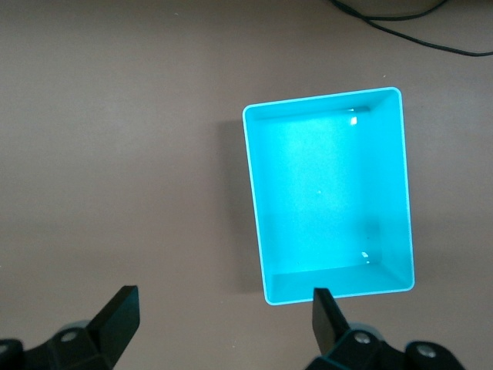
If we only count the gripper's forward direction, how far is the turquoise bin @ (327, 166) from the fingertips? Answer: approximately 39.8 centimetres
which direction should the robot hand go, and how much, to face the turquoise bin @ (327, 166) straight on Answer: 16.2 centimetres right, 5.1 centimetres up
